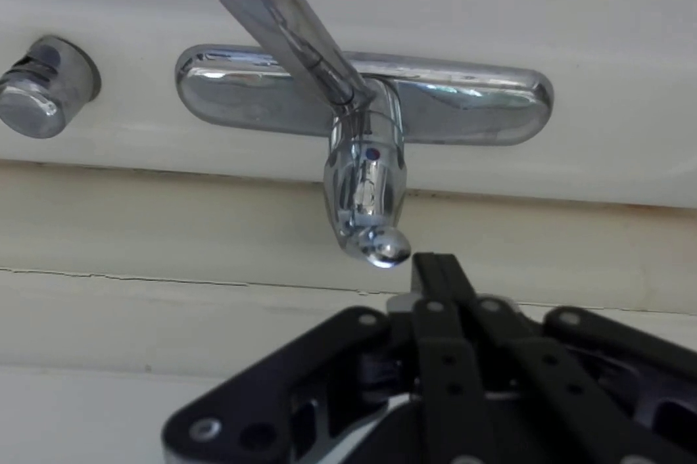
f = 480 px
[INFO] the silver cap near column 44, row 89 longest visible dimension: 0.068 m
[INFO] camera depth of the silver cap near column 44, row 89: 0.289 m
